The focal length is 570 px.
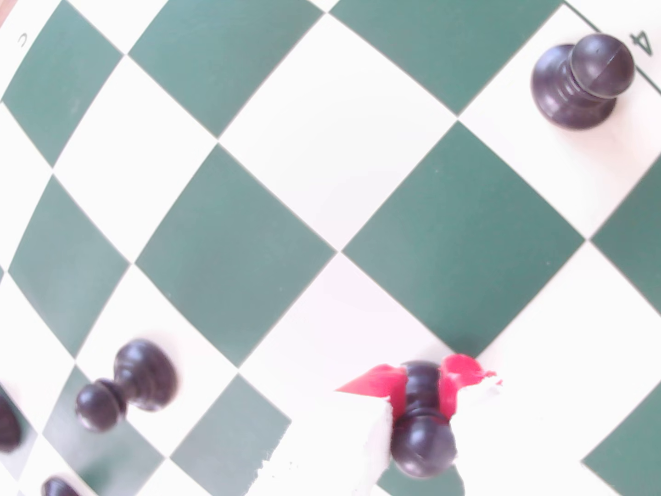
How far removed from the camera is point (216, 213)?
126 mm

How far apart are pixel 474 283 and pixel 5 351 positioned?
14.4 centimetres

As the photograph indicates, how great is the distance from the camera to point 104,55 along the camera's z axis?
0.128m

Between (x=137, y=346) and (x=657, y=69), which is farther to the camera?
(x=137, y=346)

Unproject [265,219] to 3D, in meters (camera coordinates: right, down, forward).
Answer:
(-0.014, -0.006, 0.124)

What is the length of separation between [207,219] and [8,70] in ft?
0.298

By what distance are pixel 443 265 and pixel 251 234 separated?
42mm

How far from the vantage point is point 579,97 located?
9.7 centimetres

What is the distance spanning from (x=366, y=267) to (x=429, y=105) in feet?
0.120

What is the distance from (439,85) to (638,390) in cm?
8.2

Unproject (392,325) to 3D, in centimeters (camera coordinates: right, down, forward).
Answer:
(1.3, 1.7, 12.1)

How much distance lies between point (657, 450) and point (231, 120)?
129 millimetres

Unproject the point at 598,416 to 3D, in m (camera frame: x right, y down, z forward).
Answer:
(0.061, 0.039, 0.113)

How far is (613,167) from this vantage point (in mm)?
106

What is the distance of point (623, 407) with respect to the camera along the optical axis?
0.366 ft

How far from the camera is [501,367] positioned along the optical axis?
0.117 meters

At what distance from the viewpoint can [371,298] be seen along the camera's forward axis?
12.1cm

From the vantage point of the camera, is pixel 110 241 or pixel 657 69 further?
pixel 110 241

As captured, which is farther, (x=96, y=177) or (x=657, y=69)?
(x=96, y=177)

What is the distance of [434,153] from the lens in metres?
0.114

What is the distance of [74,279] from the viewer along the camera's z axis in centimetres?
13.8
